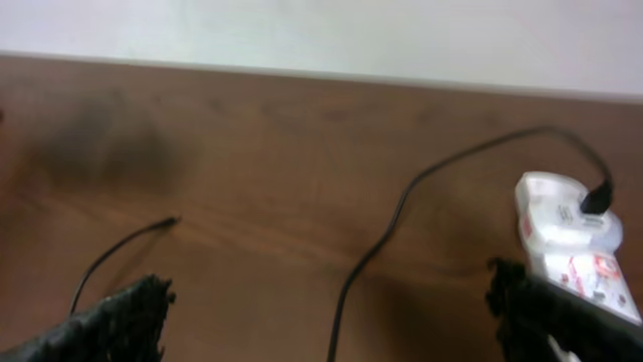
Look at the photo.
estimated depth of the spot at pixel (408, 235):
338 mm
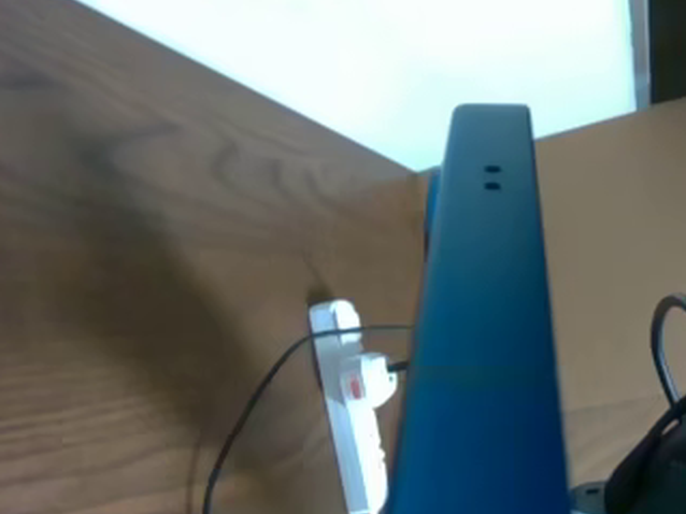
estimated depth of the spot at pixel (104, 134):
499 mm
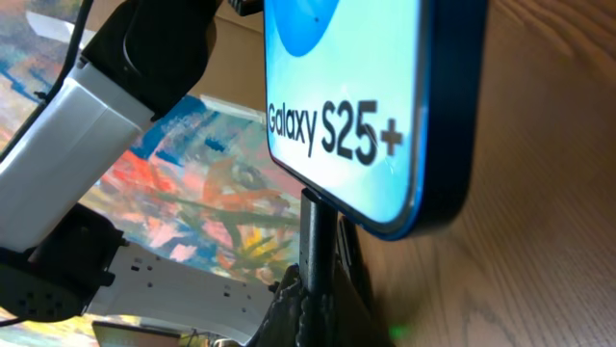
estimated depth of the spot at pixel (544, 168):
280 mm
